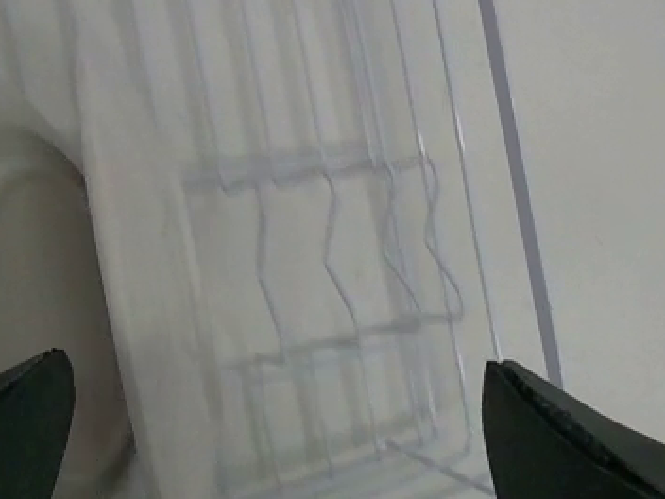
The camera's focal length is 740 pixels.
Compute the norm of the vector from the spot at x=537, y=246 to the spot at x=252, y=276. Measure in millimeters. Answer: The distance is about 214 mm.
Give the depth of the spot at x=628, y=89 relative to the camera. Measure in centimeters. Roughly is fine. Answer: The depth is 57 cm.
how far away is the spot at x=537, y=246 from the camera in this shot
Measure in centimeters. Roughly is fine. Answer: About 51 cm from the camera.
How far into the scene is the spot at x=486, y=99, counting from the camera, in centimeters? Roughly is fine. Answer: Approximately 50 cm.
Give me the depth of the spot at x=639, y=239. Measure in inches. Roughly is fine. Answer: It's roughly 22 in from the lens.
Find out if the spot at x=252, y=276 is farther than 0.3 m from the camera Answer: Yes
